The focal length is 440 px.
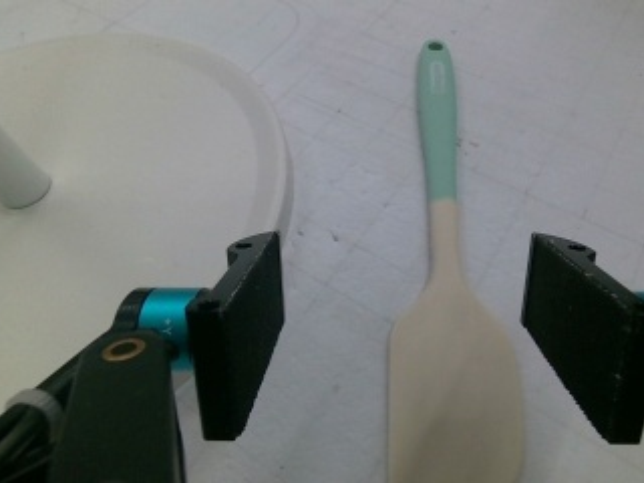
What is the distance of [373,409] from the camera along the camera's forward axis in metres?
0.136

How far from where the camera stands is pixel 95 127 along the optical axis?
0.203 m

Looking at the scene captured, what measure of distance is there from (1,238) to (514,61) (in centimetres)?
24.3

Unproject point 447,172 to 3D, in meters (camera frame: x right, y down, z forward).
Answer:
(0.053, -0.029, 0.180)

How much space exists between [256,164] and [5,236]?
0.097 meters

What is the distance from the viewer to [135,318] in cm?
8.1

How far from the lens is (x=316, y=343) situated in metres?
0.150

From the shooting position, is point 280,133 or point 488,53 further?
point 488,53

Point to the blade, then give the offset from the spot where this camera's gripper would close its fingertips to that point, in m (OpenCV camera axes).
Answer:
(453, 371), offset (0.023, 0.035, 0.026)

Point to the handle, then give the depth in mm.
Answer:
[435,121], 195 mm

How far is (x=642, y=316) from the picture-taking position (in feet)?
0.209

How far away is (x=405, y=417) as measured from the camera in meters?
0.133

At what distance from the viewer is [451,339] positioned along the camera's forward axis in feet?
0.470

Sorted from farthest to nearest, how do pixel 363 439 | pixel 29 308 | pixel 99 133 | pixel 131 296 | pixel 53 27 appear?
pixel 53 27, pixel 99 133, pixel 29 308, pixel 363 439, pixel 131 296

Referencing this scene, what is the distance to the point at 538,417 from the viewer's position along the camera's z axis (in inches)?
5.07

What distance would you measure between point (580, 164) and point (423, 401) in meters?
0.124

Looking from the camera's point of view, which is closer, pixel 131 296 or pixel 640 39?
pixel 131 296

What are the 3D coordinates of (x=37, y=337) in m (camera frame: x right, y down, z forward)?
(-0.092, 0.031, 0.151)

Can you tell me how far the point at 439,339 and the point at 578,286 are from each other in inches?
2.77
